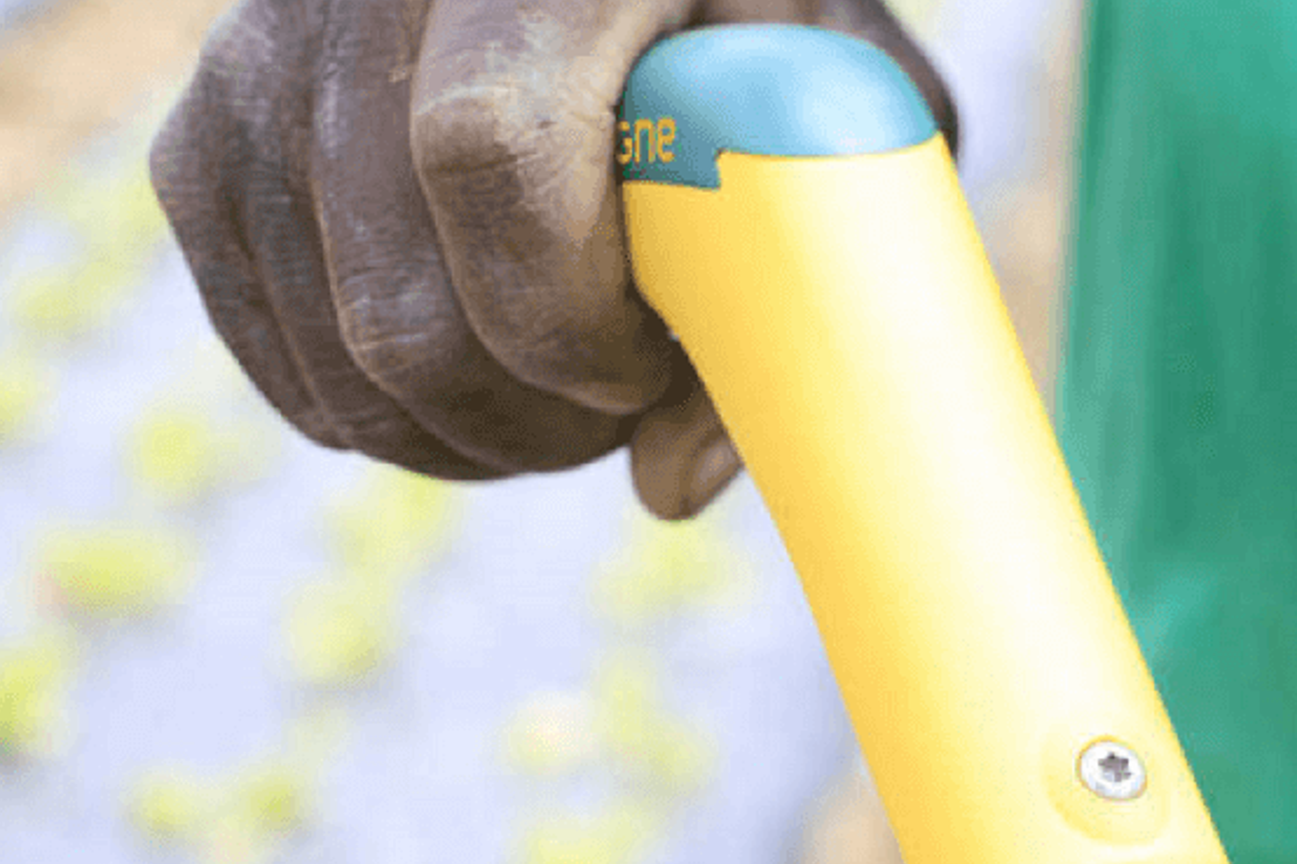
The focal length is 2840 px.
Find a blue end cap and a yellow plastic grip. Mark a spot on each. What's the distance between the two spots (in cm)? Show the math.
Blue end cap: pixel (762, 101), depth ≈ 36.6 cm
Yellow plastic grip: pixel (930, 544), depth ≈ 35.0 cm
Offset across the image ≈ 6.0 cm
Depth offset = 36.6 - 35.0 = 1.6 cm
Straight-line distance = √(offset across the image² + depth offset²) = √(6.0² + 1.6²) = 6.2 cm
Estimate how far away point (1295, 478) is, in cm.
41.8
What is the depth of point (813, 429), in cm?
36.0
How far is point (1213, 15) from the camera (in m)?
0.408
